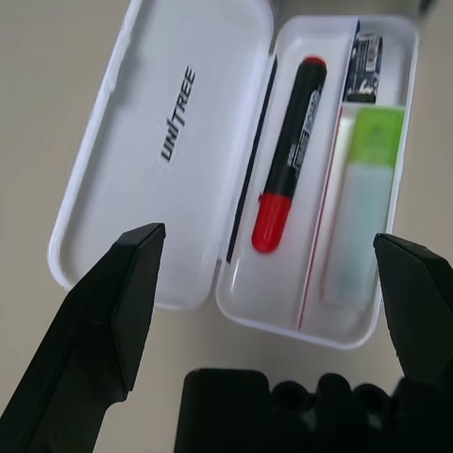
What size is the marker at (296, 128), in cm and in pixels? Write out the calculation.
Real size ≈ 12.7 cm
Opposite edges: (260, 252), (317, 57)
Size in the image = √((317 - 260)² + (252 - 57)²) = 203 px
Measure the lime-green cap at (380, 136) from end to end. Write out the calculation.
Real size ≈ 2.6 cm
Opposite edges: (353, 132), (399, 140)
Size in the image = √((399 - 353)² + (140 - 132)²) = 47 px
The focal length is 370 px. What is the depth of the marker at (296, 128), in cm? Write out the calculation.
Distance = focal length · real size / size in the image = 370 · 12.7 / 203 = 23.1 cm
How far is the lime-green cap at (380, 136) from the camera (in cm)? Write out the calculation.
Distance = focal length · real size / size in the image = 370 · 2.6 / 47 = 20.5 cm
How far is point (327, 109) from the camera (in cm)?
22.9
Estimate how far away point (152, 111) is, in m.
0.19
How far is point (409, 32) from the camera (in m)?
0.23
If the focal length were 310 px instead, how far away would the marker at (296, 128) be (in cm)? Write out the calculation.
Distance = focal length · real size / size in the image = 310 · 12.7 / 203 = 19.4 cm
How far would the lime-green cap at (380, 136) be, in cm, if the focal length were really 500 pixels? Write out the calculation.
Distance = focal length · real size / size in the image = 500 · 2.6 / 47 = 27.7 cm
